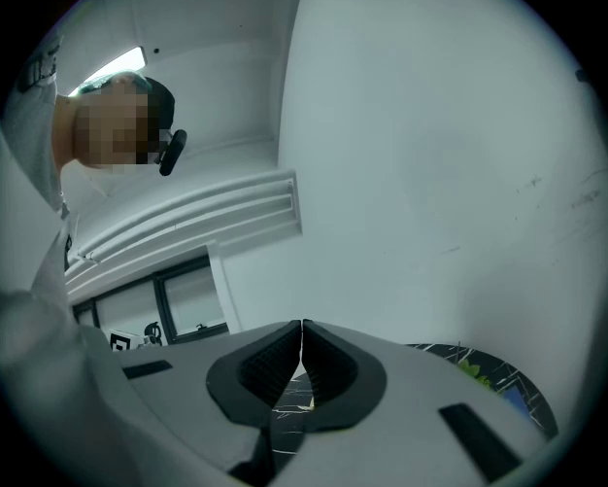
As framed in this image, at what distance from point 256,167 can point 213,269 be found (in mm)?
1334

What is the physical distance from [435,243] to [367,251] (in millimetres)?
353

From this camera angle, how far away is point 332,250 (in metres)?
1.088

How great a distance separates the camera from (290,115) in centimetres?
99.3

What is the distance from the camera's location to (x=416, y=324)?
496 millimetres

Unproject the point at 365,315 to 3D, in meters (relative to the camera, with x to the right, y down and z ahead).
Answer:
(0.409, 0.476, 0.876)

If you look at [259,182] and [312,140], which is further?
[259,182]

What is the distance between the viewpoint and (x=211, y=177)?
1.563m

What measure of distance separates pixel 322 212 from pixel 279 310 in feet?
3.381

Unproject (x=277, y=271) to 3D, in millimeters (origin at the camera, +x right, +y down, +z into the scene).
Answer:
(-278, 293, 1501)

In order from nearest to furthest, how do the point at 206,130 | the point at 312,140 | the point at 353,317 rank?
the point at 312,140
the point at 353,317
the point at 206,130

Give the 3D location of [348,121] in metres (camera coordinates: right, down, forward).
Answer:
(0.196, -0.547, 0.534)

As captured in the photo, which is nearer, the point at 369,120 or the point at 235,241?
the point at 369,120

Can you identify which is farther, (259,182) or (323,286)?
(323,286)

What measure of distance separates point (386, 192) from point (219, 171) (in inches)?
74.84

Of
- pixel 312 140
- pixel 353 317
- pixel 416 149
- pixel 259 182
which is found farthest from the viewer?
pixel 259 182

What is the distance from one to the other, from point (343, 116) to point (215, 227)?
157.1 centimetres

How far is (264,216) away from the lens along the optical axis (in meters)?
1.664

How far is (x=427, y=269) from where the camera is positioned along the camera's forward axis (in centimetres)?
41.9

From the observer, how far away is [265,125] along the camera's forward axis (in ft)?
6.123

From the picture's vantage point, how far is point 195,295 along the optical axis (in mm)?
1494

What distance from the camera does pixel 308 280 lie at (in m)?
1.526

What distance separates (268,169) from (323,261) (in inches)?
53.17
